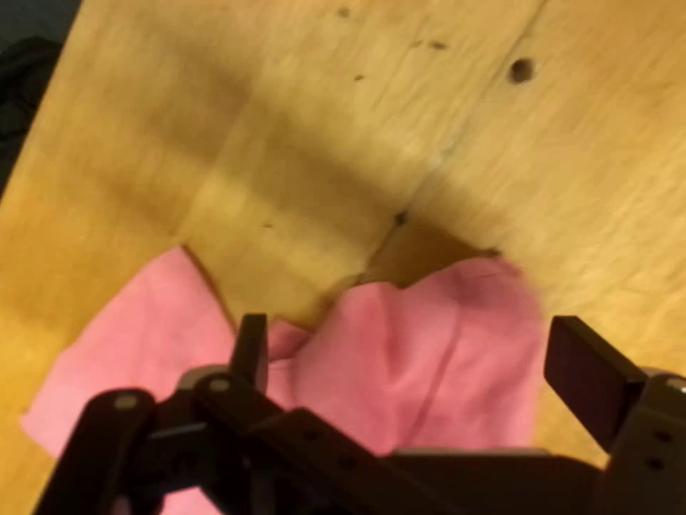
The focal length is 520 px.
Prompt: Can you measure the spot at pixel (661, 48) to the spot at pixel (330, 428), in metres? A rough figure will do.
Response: About 0.20 m

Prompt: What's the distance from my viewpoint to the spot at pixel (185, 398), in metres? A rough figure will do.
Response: About 0.11 m

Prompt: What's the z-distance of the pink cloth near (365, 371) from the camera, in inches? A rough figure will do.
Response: About 8 in

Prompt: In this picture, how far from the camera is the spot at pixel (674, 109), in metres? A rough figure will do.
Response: About 0.21 m

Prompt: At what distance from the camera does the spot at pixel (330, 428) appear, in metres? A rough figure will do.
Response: About 0.09 m

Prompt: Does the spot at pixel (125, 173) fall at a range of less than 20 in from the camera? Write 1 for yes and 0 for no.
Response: 1

